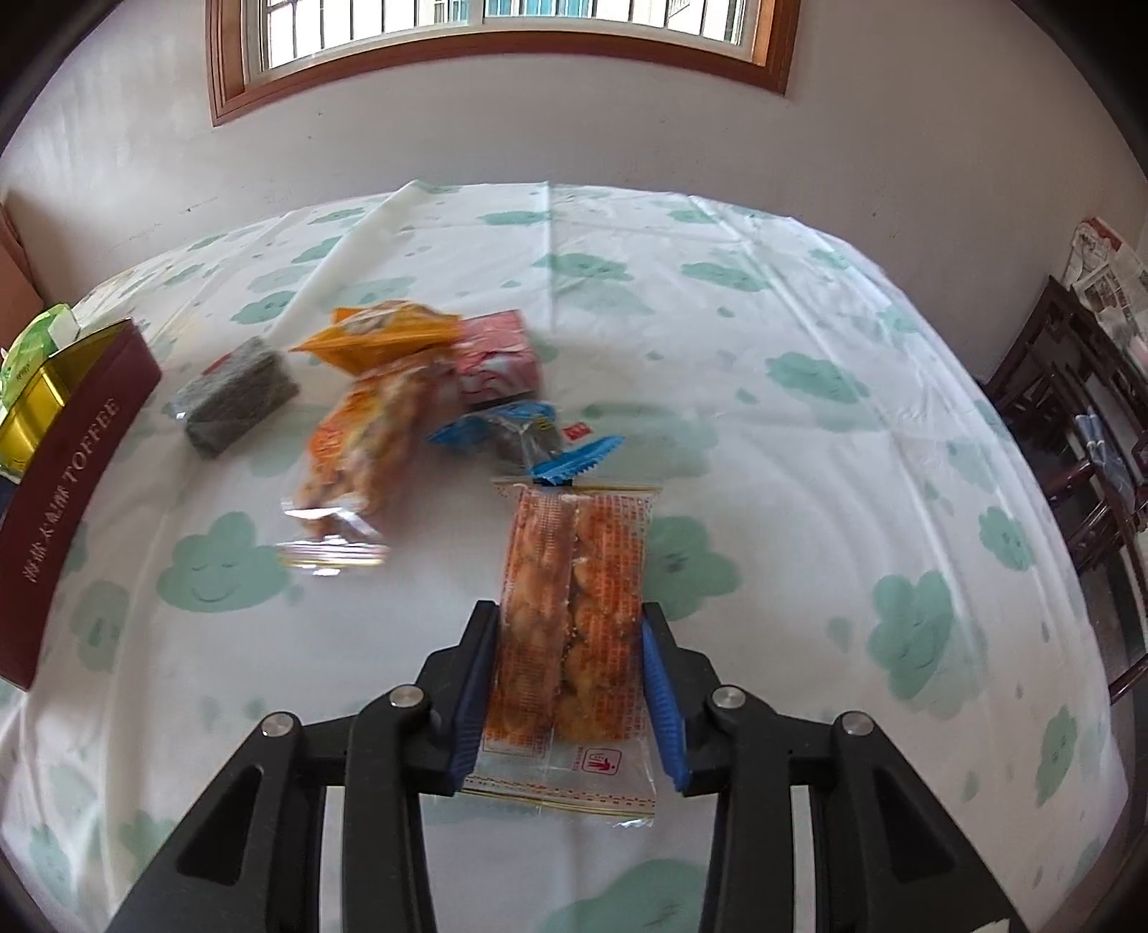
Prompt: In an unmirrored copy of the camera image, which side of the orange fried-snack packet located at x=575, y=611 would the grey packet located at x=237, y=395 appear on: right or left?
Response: Left.

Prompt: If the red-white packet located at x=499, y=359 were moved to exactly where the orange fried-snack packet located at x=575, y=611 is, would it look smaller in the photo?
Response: No.

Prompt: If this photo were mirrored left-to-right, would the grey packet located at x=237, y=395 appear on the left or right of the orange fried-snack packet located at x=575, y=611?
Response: Right.

